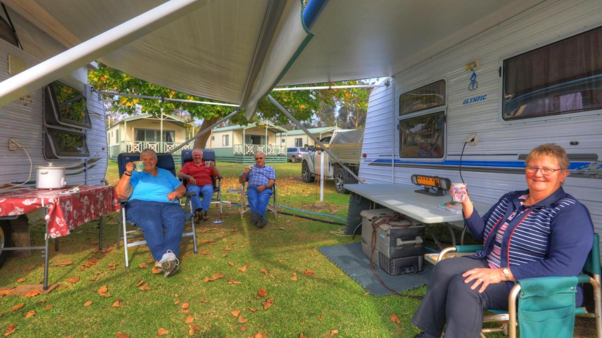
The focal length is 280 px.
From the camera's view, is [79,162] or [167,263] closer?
[167,263]

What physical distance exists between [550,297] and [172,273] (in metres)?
2.93

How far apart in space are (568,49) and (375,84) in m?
2.86

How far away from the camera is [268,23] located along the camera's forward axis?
2320mm

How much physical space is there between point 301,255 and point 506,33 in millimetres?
3118

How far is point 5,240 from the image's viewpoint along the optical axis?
2898mm

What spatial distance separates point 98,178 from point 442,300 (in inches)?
205

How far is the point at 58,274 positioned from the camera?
2834 mm

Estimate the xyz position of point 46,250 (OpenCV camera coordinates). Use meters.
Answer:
(-2.25, 0.72, 2.48)

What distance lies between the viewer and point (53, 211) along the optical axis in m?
2.28

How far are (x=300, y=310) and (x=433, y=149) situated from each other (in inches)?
102

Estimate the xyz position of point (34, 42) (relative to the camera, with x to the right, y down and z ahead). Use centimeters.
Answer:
(-303, -143, 318)

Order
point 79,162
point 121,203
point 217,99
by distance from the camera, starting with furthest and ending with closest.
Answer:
point 217,99 → point 79,162 → point 121,203

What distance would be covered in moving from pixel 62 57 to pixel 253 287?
7.27 ft

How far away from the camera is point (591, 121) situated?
6.63 feet

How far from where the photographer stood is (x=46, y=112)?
3428 millimetres

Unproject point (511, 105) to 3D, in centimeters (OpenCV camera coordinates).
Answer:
(195, -59, 260)

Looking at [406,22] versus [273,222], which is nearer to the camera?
[406,22]

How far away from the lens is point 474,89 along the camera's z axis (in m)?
2.99

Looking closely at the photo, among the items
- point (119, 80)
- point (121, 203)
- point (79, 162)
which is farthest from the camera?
point (119, 80)

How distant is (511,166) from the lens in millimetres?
2582

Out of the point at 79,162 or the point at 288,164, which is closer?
the point at 79,162

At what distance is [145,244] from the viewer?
12.5 ft
